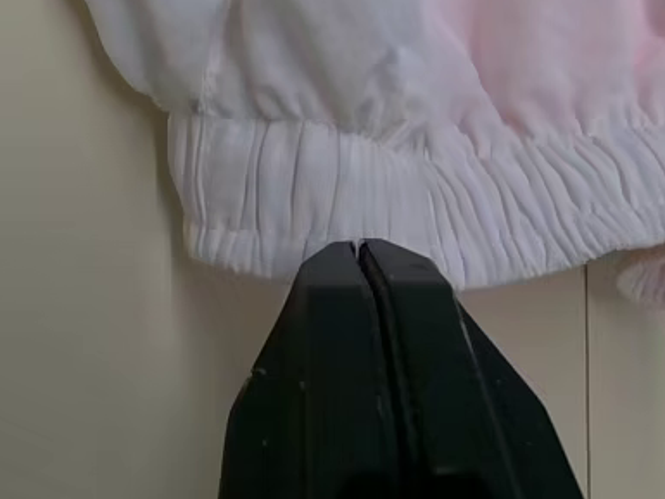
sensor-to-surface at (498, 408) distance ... 6.5 cm
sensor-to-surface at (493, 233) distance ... 11.2 cm
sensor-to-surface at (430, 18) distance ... 12.2 cm
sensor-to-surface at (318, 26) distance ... 9.4 cm
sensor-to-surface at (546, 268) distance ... 11.5 cm
